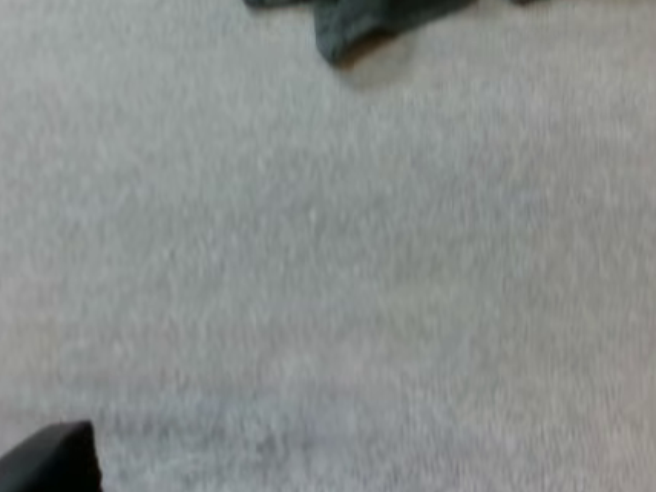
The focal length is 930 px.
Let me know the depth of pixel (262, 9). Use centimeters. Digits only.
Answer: 52.8
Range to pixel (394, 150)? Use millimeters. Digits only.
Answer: 433
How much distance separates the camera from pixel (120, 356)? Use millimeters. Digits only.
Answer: 385
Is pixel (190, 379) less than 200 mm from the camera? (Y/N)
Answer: N.
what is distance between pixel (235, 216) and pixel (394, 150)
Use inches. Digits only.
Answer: 3.1
